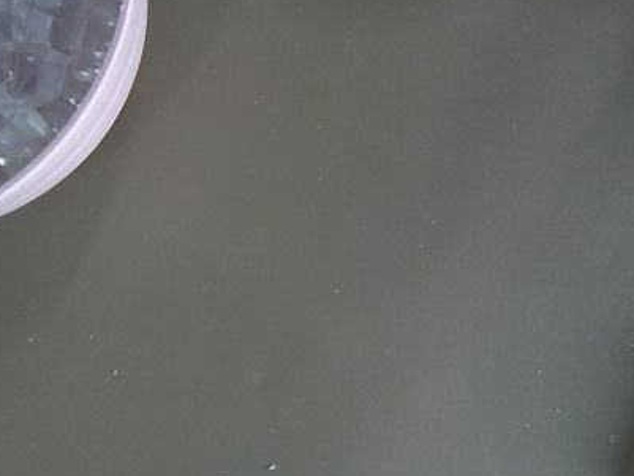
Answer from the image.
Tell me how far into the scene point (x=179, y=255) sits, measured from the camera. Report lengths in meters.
0.346 m
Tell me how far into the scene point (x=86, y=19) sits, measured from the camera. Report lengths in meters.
0.294 m
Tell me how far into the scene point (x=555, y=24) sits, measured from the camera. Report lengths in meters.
0.340 m
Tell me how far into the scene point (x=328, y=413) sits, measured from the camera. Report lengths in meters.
0.335 m
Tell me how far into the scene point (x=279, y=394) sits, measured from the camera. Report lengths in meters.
0.338 m
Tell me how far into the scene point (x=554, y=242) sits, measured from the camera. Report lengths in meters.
0.332 m
